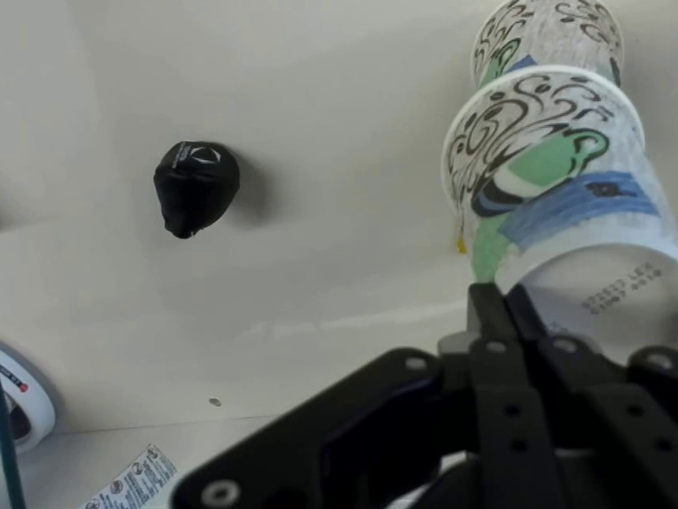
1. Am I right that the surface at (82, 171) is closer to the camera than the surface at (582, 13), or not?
No
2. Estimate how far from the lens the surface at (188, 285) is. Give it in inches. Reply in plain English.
Seen from the camera, the surface at (188, 285) lies at a depth of 21.4 in.
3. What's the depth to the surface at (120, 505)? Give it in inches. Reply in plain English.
In camera coordinates, the surface at (120, 505) has a depth of 22.8 in.
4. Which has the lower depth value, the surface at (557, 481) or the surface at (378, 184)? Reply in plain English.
Between the surface at (378, 184) and the surface at (557, 481), the nearer to the camera turns out to be the surface at (557, 481).
